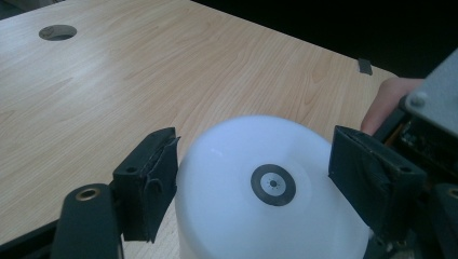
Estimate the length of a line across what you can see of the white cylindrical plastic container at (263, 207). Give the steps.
Physical span ~ 5.8 cm
Edge pixels: (177, 187), (335, 187)
Apparent span = 335 - 177 = 158 px
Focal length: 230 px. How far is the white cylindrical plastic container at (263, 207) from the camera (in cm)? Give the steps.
Distance = focal length * physical span / apparent span = 230 * 5.8 / 158 = 8.4 cm
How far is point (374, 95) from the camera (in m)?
0.362
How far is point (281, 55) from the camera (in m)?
0.398
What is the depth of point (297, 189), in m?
0.099
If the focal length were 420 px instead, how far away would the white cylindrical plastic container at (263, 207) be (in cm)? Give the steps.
Distance = focal length * physical span / apparent span = 420 * 5.8 / 158 = 15.4 cm
